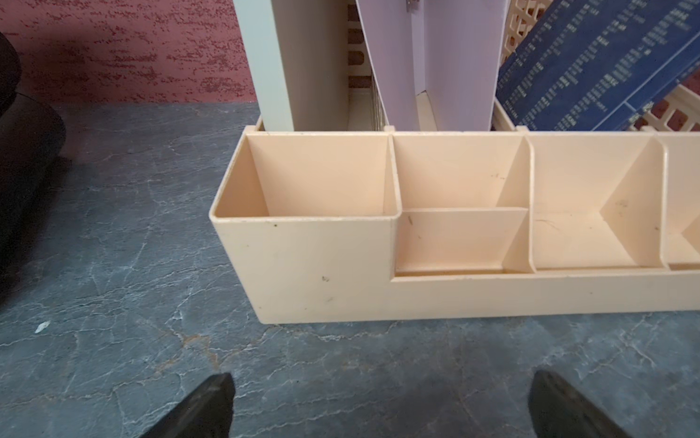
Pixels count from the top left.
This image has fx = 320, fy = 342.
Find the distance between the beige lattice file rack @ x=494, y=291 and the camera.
about 179 millimeters
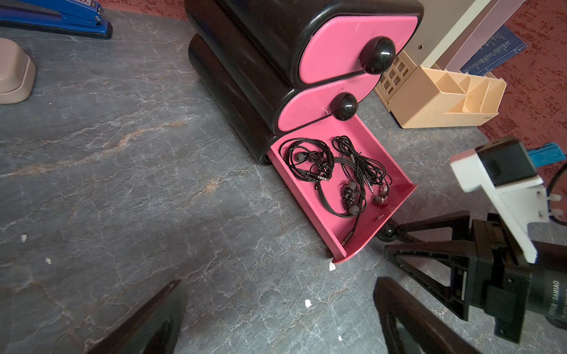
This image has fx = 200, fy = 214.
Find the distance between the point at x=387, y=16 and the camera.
about 179 millimeters
